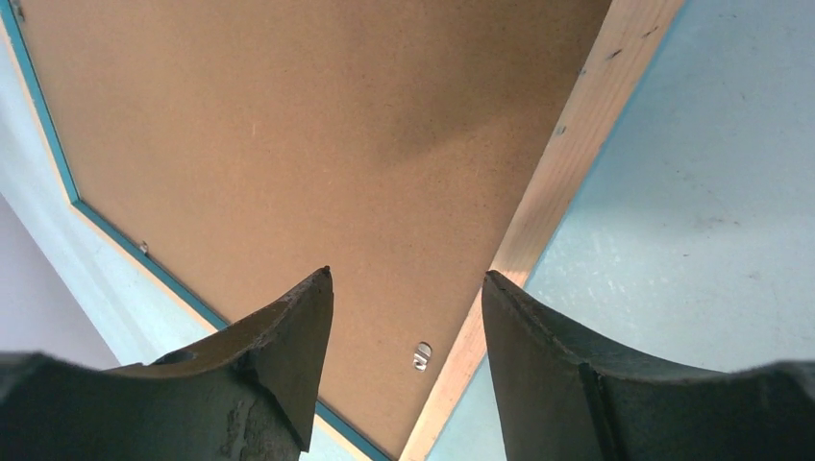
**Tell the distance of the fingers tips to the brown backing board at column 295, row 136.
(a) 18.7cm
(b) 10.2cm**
(b) 10.2cm

